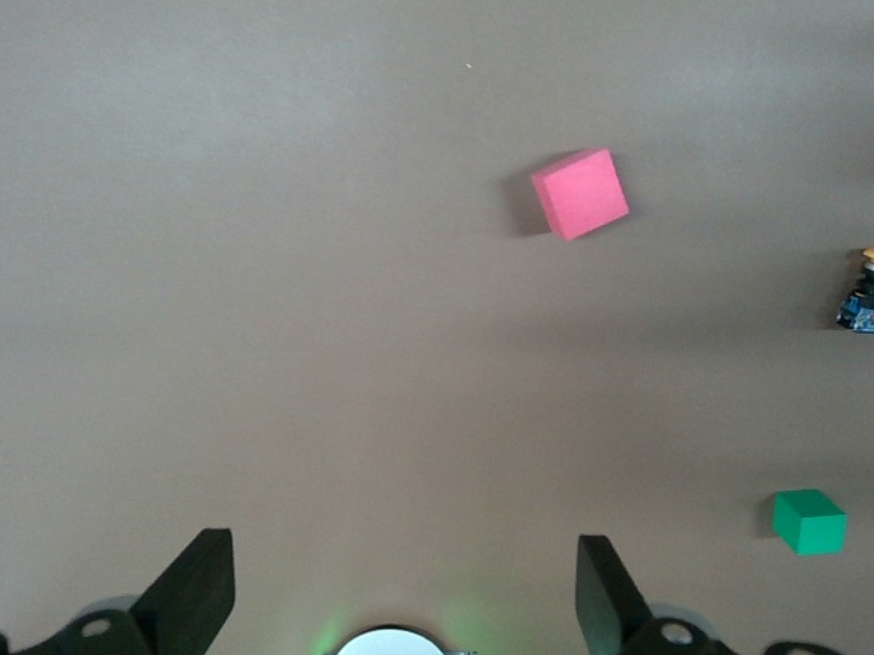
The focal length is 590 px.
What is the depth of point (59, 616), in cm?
70.5
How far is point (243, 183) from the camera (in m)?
0.55
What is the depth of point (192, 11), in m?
0.50
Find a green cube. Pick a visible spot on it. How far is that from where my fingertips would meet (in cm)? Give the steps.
Where the fingertips would meet: at (405, 567), depth ≈ 16.4 cm
Green cube: at (808, 521), depth ≈ 62.7 cm
Ahead = object depth - fingertip depth = 62.7 - 16.4 = 46.3 cm
Right of the fingertips ≈ 40.6 cm
Down from the fingertips ≈ 12.8 cm
Distance = sqrt(ahead^2 + right^2 + down^2) = sqrt(46.3^2 + 40.6^2 + 12.8^2) = 62.9 cm
